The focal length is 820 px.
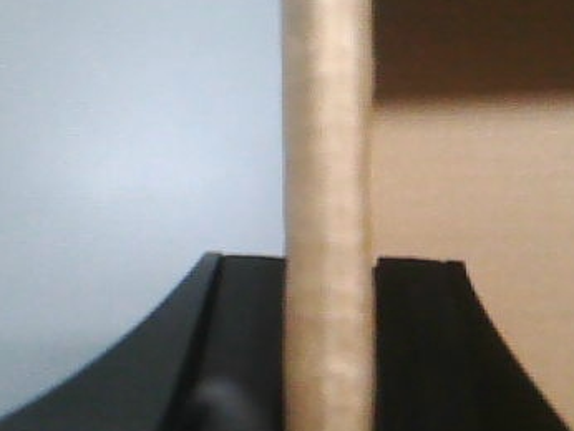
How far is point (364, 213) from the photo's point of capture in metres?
0.089

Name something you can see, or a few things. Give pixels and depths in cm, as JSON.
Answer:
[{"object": "box", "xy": [516, 193], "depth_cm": 30.5}]

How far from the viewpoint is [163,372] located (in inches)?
3.34

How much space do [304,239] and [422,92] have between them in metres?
0.227

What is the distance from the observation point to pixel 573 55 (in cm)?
31.4

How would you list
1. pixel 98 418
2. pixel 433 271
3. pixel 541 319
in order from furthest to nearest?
pixel 541 319, pixel 433 271, pixel 98 418

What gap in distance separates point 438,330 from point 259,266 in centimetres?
2.7

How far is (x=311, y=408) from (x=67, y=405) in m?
0.024

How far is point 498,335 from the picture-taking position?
99 mm

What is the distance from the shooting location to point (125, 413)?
0.079 meters

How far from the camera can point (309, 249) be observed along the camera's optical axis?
9.0cm

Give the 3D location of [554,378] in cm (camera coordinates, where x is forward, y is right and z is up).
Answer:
(29.8, 9.5, -5.8)

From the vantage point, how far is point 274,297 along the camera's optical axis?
105 mm

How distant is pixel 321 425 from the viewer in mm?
85

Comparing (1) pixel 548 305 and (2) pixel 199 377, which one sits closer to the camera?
(2) pixel 199 377

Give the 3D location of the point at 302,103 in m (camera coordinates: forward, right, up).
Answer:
(0.090, 0.002, 0.012)

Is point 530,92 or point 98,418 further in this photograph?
point 530,92
